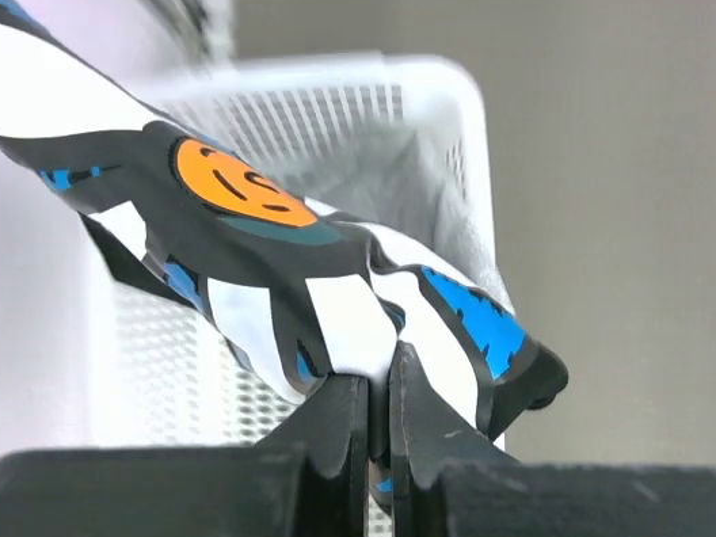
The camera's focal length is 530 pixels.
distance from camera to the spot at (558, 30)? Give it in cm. 45.3 centimeters
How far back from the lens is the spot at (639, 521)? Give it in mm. 30 millimeters
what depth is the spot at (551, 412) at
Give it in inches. 16.9 inches
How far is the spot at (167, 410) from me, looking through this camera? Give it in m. 0.414 meters
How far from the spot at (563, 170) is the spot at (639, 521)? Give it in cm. 45.4 centimeters
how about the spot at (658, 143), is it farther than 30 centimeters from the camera yep
